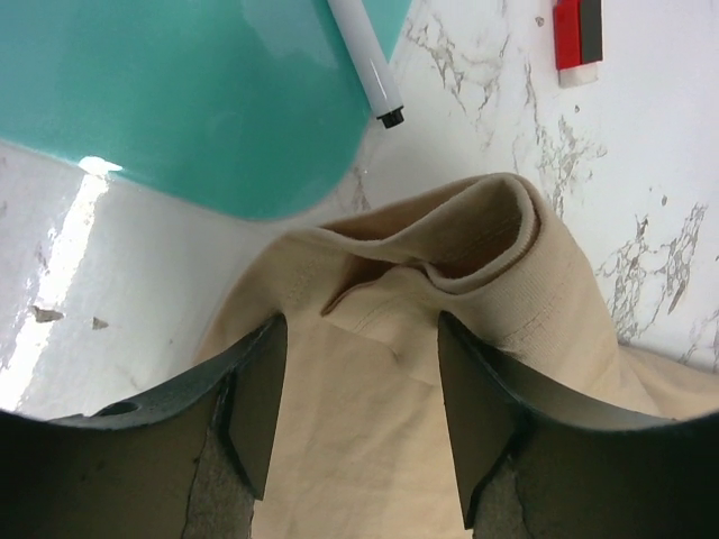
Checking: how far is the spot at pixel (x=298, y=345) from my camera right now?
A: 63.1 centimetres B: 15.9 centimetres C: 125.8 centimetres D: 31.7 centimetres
B
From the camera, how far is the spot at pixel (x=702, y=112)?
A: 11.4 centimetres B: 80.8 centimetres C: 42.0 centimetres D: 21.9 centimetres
D
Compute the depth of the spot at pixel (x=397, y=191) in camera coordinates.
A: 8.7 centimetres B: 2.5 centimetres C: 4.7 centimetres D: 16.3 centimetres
D
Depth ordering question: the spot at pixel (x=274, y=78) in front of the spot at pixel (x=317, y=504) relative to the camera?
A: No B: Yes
B
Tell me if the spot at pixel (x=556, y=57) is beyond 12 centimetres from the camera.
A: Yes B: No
A
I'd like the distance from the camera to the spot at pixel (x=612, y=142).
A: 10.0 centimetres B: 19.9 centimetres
B
